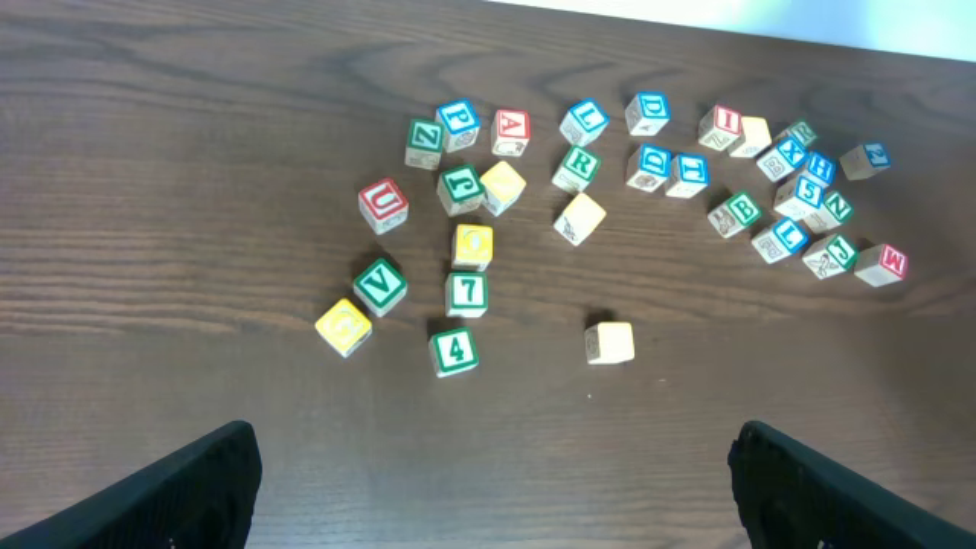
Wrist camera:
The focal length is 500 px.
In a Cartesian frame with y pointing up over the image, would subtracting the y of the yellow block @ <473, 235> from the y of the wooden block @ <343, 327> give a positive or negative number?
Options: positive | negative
negative
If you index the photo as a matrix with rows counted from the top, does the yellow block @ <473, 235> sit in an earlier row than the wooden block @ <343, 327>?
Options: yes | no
yes
